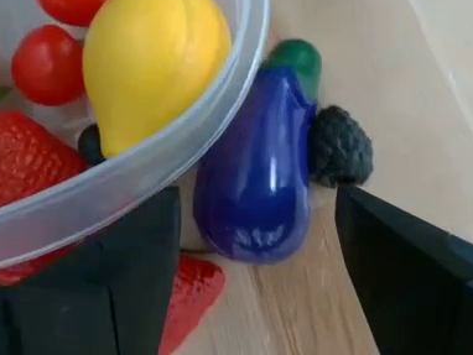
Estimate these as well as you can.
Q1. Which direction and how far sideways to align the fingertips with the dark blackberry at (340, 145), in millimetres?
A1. 24 millimetres to the right

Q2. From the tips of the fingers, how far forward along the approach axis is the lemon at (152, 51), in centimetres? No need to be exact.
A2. about 1 centimetre

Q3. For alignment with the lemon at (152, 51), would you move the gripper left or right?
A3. left

